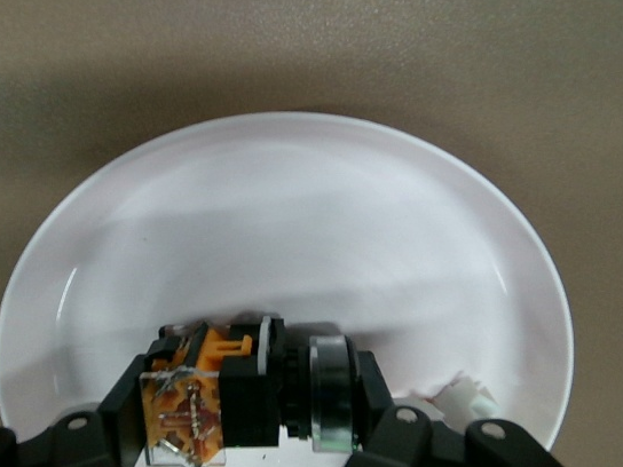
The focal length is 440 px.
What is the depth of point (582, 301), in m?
0.159
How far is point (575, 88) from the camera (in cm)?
13.6
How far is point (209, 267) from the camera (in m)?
0.148
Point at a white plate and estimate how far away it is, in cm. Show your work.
Pixel: (301, 216)
Opposite edges: (13, 273), (559, 281)
Size in pixels = √((559 − 13)² + (281 − 273)²) = 546 px
True size ≈ 16.2 cm
Distance from the camera = focal length × true size / size in pixels = 440 × 16.2 / 546 = 13.1 cm
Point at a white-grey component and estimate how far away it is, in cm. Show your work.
Pixel: (332, 435)
Opposite edges: (328, 337), (333, 451)
Size in pixels = √((333 − 328)² + (451 − 337)²) = 114 px
True size ≈ 3.4 cm
Distance from the camera = focal length × true size / size in pixels = 440 × 3.4 / 114 = 13.1 cm
